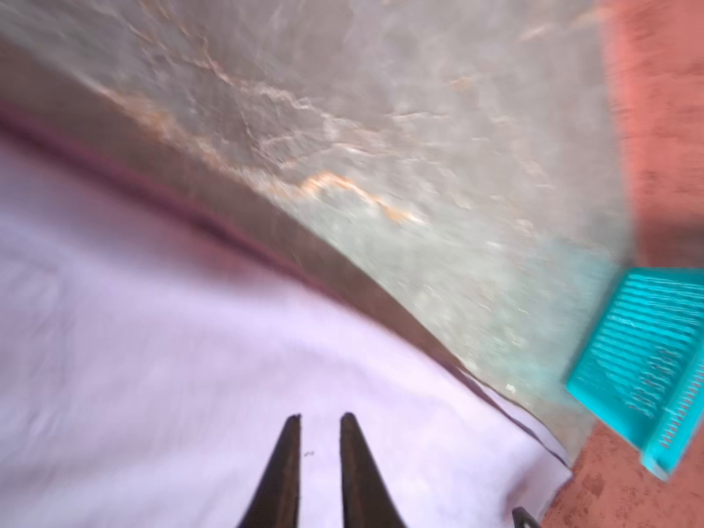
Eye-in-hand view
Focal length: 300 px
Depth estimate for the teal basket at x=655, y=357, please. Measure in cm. about 41.1 cm
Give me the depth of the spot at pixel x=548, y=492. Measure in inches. about 24.5 in
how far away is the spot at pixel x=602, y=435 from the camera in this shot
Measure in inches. about 28.4 in
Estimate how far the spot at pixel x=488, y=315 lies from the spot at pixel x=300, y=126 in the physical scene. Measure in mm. about 248 mm
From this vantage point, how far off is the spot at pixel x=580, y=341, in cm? about 47.9 cm
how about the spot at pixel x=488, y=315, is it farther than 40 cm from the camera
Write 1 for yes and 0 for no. 0
